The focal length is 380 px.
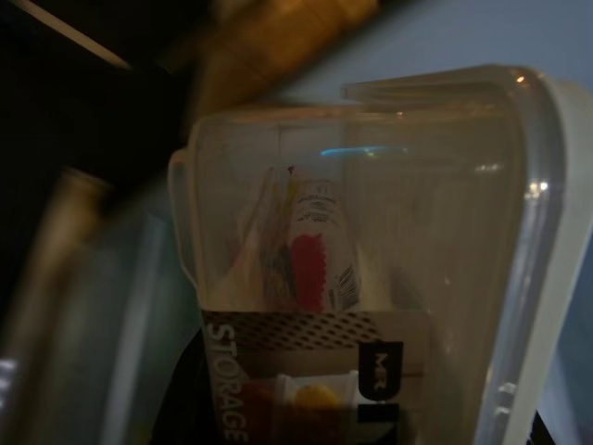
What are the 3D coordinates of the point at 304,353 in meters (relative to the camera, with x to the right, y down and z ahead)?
(0.001, 0.022, 0.059)

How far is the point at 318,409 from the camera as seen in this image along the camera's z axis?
60 millimetres

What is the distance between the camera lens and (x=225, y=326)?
0.198 ft

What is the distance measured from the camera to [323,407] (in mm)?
60

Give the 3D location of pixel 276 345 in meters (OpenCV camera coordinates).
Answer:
(-0.003, 0.020, 0.060)

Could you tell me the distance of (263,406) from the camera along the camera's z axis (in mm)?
61

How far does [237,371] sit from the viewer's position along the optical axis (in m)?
0.06

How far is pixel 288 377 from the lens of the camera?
60mm

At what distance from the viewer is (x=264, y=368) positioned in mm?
60

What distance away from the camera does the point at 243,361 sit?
6.0cm

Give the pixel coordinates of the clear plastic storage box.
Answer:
[372,277]
